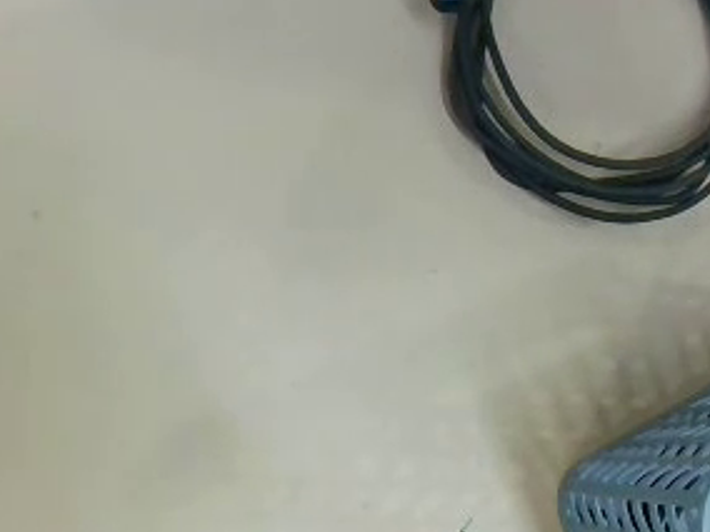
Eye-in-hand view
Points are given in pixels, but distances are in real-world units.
Tell me the distance between point [446, 473] and point [253, 178]. Round it. -> 14 centimetres.
Estimate, in the real 3D scene, the distance from point [118, 168] to point [613, 131]. Round it. -> 22 centimetres.
Am I right that point [118, 168] is closer to the camera than point [613, 131], or not? Yes or no? -> Yes.
How far into the scene is point [68, 228], counting from the camera? Round it. -> 34 centimetres.
depth of point [86, 338]
Round it. -> 34 centimetres.
Give the depth of point [446, 473] relative to the camera. Round it. -> 36 centimetres.
How much distance separates the camera from point [653, 458]? Round it. -> 32 centimetres.
Report the depth value at point [253, 178]. Round it. -> 36 centimetres.
